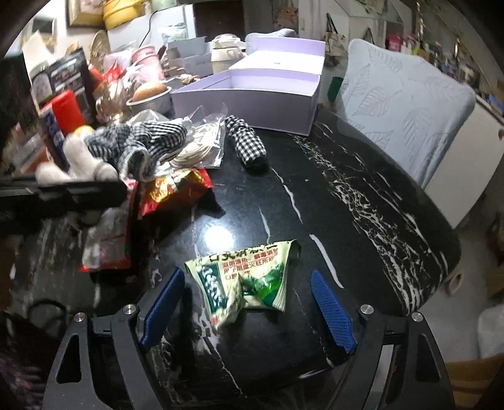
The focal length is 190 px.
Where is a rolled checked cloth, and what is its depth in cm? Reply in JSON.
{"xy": [247, 145], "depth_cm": 18.8}
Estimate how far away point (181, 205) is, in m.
0.159
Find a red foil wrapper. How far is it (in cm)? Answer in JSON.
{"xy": [176, 189], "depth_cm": 14.3}
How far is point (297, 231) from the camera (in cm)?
14.5
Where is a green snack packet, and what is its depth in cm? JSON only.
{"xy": [243, 284], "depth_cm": 10.7}
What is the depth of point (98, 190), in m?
0.089
